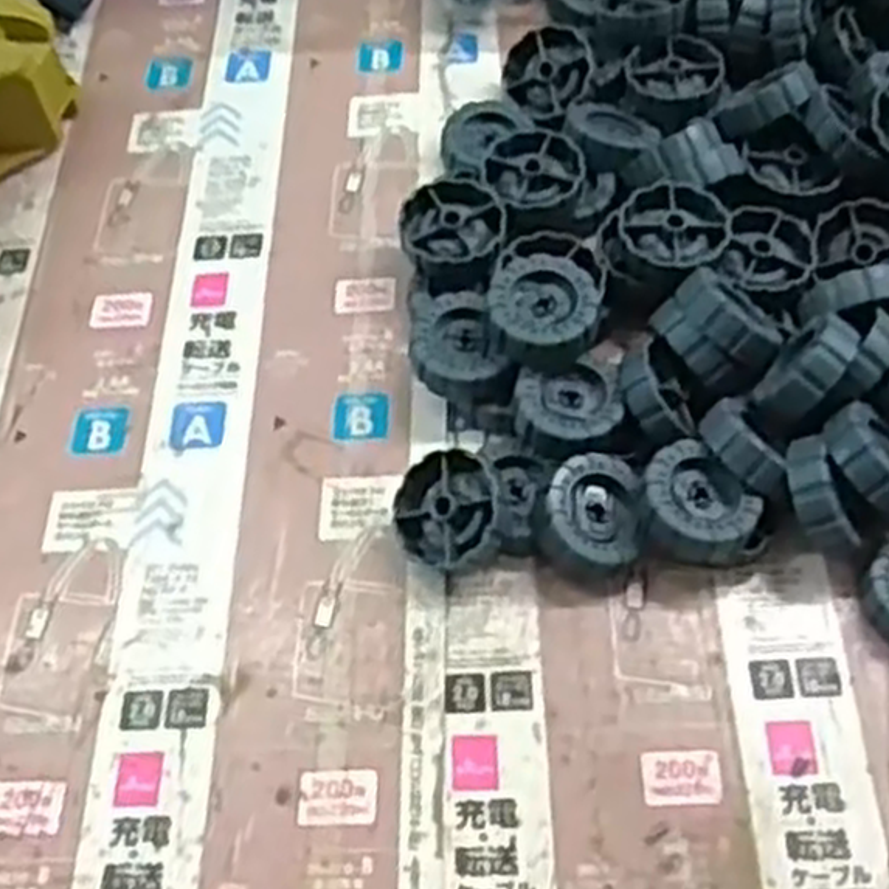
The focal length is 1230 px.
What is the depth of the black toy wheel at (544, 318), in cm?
41.9
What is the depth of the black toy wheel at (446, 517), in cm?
39.7
